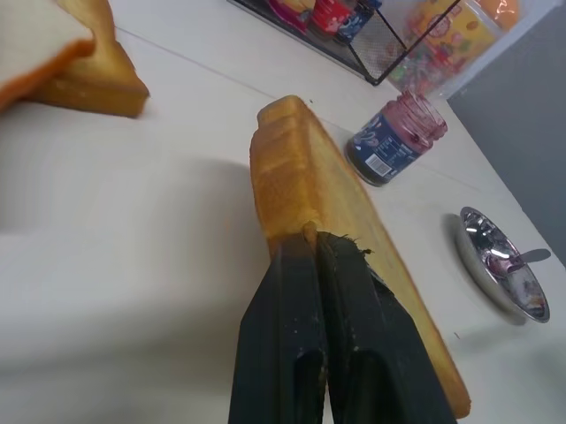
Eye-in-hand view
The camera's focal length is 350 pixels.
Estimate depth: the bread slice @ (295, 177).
About 11.4 cm
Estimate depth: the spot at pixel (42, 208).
About 13.9 cm
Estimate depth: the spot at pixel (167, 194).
About 18.2 cm
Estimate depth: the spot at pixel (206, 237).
About 18.2 cm
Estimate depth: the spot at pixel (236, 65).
About 31.2 cm
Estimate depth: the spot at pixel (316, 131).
About 16.2 cm
